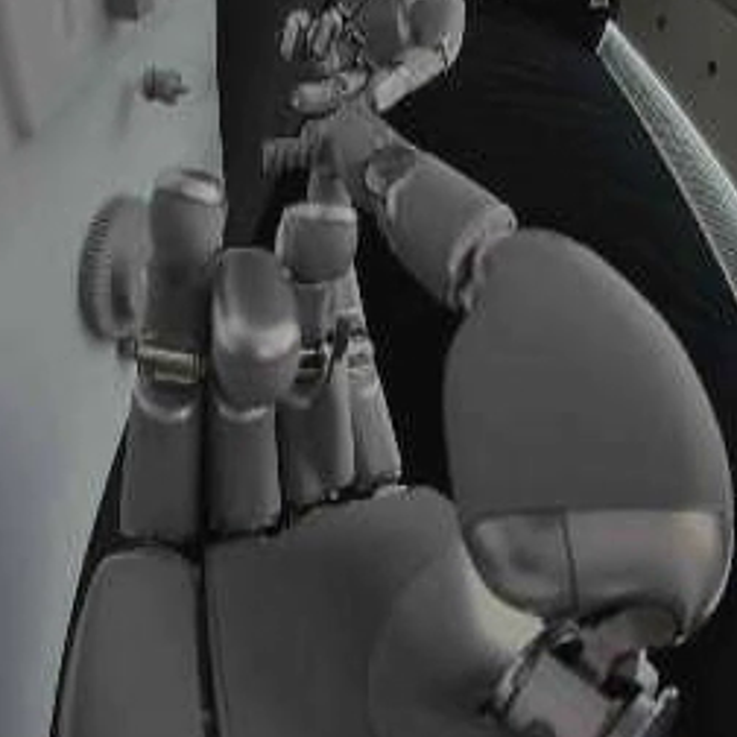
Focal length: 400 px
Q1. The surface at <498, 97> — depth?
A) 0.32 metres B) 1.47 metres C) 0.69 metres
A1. B

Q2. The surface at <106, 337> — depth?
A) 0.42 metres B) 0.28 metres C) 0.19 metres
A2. C

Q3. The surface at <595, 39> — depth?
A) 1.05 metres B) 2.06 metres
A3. B

